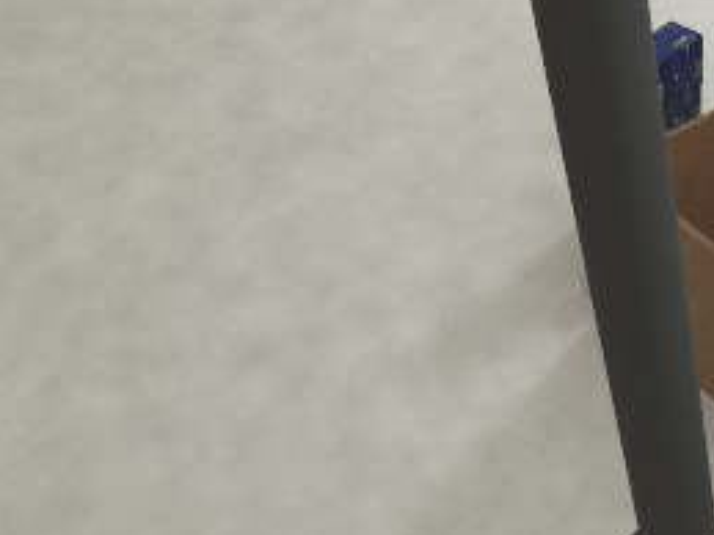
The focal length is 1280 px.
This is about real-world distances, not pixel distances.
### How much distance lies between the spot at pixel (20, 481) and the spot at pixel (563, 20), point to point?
80.3 cm

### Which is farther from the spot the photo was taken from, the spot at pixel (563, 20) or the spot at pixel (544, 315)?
the spot at pixel (544, 315)

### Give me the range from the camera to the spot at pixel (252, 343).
122.6 cm

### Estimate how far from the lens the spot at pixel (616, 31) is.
49.4 cm

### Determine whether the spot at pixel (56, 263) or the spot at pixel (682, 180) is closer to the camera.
the spot at pixel (682, 180)

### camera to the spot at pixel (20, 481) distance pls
114.9 cm

